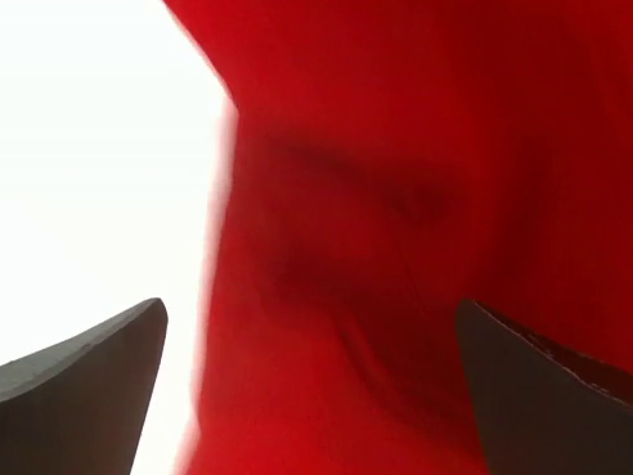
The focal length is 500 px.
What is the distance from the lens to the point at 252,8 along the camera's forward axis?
0.593 ft

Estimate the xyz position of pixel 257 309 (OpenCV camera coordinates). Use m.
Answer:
(-0.023, 0.028, 0.196)

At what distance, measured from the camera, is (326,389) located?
0.616 ft

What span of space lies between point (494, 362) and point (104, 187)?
0.633ft

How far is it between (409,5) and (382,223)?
72mm

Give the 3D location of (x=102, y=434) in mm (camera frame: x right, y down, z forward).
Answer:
(-46, 42, 105)

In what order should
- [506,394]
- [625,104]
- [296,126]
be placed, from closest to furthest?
1. [506,394]
2. [625,104]
3. [296,126]

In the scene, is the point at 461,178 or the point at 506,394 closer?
the point at 506,394

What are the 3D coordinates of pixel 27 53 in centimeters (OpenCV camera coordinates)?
(-14.4, -9.2, 24.8)

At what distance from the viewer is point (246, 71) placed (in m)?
0.184

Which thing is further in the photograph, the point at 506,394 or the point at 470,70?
the point at 470,70

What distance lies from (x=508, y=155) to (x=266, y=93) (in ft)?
0.281

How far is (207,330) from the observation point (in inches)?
8.20

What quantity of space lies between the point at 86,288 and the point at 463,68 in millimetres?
200

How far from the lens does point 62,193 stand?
248mm

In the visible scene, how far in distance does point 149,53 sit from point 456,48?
133 millimetres

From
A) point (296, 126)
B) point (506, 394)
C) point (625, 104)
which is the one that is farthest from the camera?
point (296, 126)

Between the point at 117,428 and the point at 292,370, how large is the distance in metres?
0.088

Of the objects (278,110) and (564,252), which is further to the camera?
(278,110)

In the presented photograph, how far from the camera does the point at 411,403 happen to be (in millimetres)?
177

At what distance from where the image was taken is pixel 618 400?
0.076 metres

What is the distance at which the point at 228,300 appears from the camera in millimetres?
201

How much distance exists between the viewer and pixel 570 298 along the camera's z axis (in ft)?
0.519
